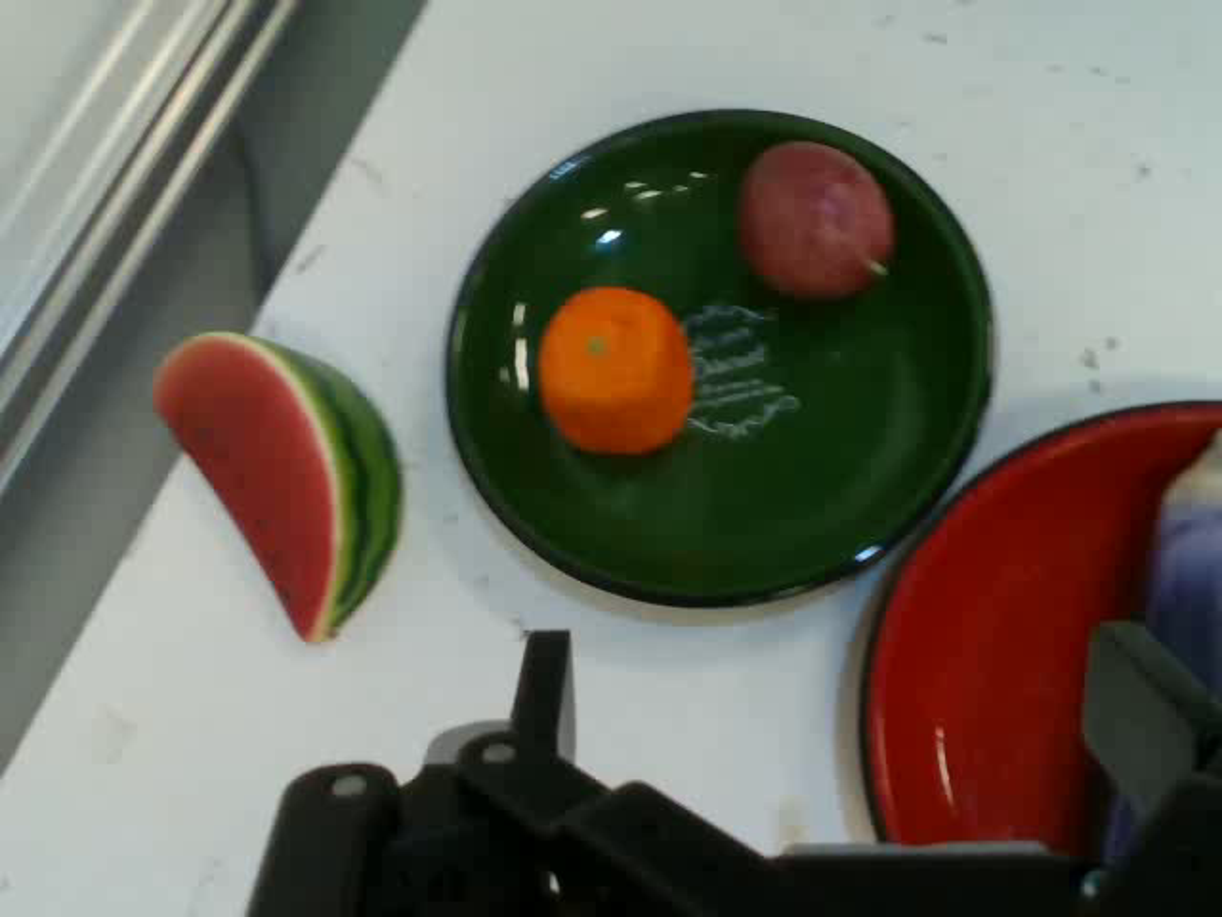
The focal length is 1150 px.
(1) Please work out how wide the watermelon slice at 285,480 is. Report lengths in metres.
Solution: roughly 0.076 m
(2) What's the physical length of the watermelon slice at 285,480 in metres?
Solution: roughly 0.124 m
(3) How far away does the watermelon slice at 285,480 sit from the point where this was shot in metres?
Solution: roughly 0.471 m
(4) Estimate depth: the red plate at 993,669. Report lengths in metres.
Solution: roughly 0.427 m
